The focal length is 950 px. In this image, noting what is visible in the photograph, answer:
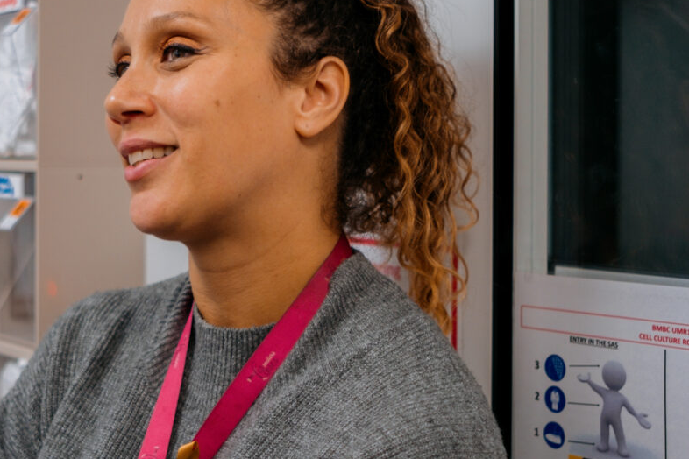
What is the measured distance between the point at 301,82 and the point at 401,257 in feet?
0.91

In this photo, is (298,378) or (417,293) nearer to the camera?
(298,378)

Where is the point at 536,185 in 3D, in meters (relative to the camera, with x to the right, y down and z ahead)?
(0.24, -0.06, 1.24)

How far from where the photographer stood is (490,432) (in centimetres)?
100

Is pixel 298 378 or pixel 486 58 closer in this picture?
pixel 298 378

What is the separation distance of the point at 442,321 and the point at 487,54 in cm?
36

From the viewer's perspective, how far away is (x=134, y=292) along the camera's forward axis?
1307 mm

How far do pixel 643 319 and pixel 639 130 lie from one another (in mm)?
222

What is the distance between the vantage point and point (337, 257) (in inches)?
44.2

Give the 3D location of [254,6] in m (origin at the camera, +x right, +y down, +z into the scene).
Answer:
(-0.10, -0.26, 1.07)

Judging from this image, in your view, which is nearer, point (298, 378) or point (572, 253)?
point (298, 378)

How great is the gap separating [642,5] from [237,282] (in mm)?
576

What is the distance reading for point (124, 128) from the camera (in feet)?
3.61

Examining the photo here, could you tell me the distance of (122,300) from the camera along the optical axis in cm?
129

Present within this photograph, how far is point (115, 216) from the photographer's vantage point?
5.99 feet

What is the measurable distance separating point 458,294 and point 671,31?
1.44 feet

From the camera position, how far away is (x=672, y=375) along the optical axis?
3.73 feet

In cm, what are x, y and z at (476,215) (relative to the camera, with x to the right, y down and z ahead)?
(18, -2, 130)

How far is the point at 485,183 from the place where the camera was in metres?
1.30

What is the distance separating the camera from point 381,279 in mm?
1125

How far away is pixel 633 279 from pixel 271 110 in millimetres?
478
